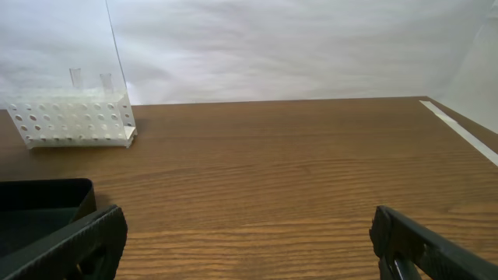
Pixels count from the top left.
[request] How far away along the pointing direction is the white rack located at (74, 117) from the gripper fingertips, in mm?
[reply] 287 millimetres
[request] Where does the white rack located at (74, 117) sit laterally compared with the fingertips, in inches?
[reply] 12.2 inches left
